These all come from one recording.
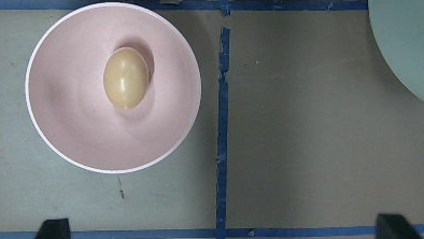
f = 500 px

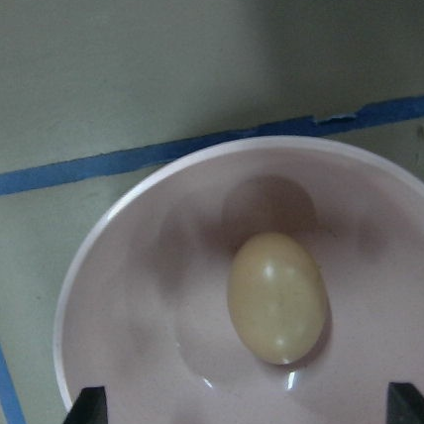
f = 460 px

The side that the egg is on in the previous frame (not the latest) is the left.
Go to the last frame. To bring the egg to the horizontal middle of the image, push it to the left.
